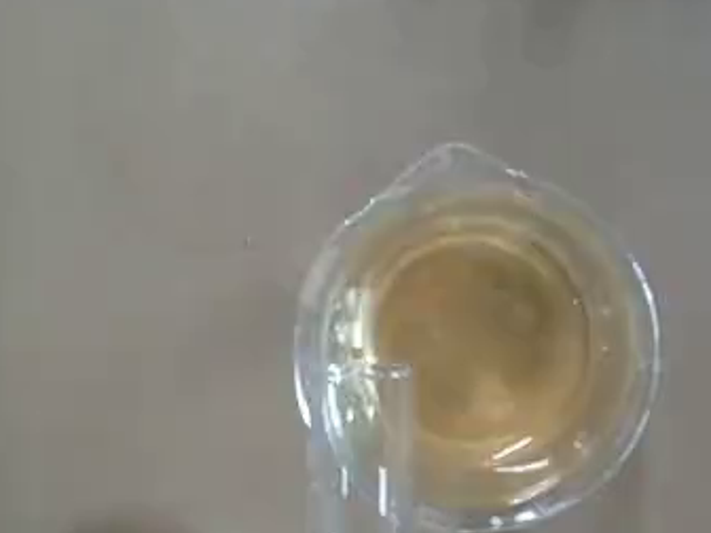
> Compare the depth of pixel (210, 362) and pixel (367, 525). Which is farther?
pixel (210, 362)
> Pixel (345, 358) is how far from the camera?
26 cm
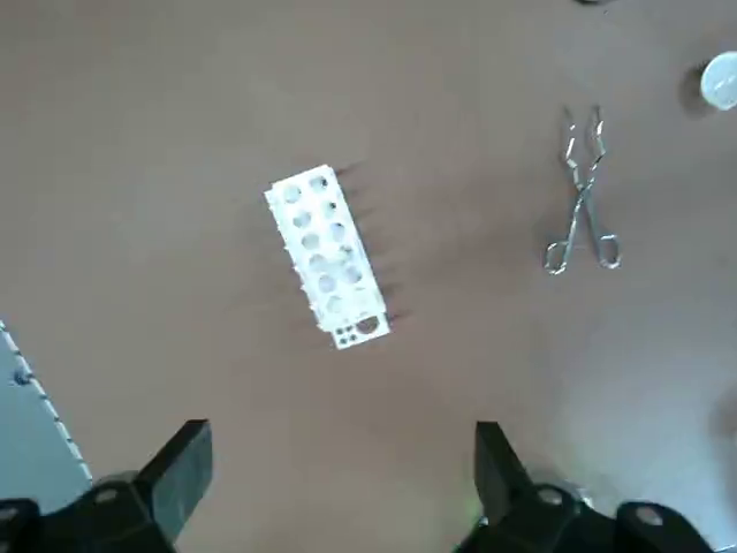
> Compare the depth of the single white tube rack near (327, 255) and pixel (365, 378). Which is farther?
pixel (365, 378)
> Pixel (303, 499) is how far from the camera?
74 cm
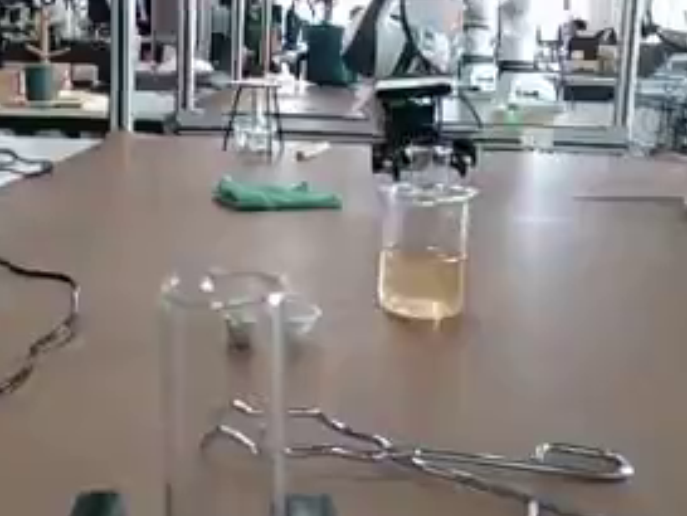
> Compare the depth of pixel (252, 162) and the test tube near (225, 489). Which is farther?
pixel (252, 162)
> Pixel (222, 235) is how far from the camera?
105 cm
